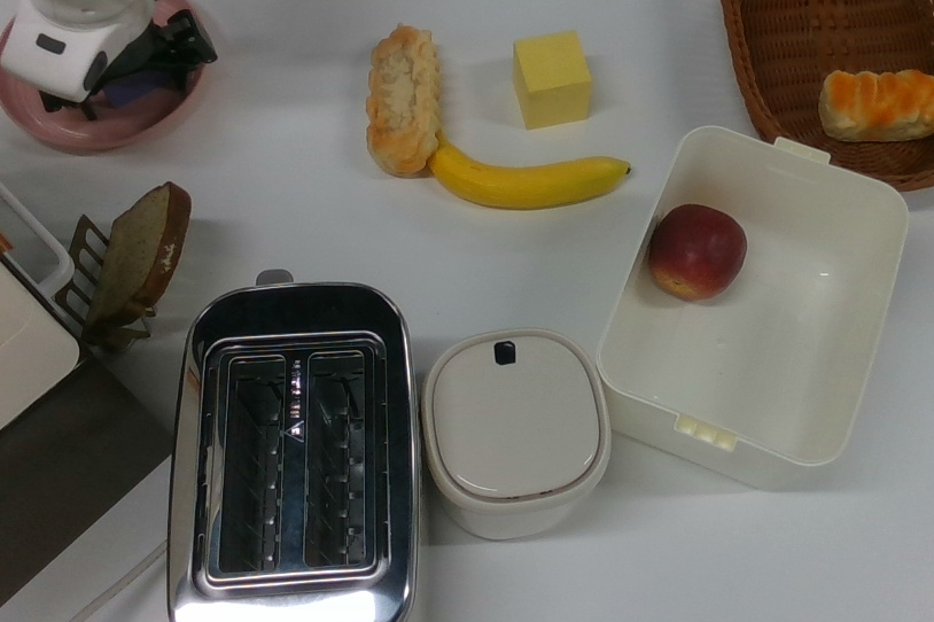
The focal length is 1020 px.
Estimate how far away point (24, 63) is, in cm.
76.4
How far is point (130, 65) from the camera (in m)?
0.847
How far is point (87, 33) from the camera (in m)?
0.766
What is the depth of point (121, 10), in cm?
76.5
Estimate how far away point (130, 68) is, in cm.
85.2
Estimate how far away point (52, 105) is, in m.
0.902
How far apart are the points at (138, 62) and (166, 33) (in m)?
0.053
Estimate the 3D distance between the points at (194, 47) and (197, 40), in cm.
1.1
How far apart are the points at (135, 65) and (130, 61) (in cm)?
0.9
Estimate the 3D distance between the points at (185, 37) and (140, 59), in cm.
5.8
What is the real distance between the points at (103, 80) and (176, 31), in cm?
7.5
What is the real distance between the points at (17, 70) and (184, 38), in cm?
16.9
